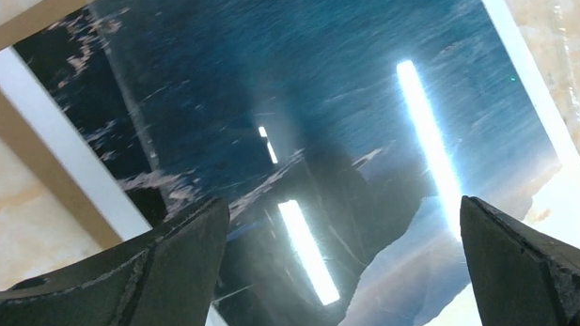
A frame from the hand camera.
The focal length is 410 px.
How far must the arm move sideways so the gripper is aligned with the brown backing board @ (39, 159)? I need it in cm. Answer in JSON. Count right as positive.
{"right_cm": -17.1}
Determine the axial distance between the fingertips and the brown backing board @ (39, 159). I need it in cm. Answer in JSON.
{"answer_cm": 6.0}
